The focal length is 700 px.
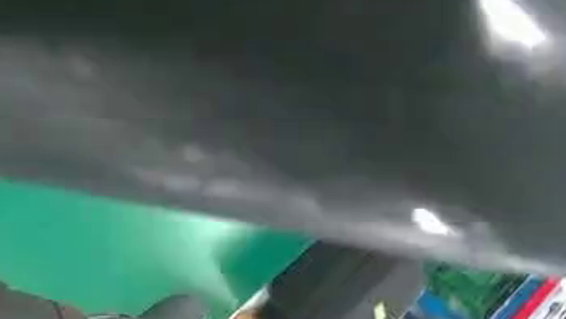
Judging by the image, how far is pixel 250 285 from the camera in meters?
0.829

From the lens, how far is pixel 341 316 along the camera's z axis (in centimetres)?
84.6

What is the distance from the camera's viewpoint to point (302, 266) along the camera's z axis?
0.869m

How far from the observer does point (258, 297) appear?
87.0 centimetres

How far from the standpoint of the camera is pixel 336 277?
0.854m
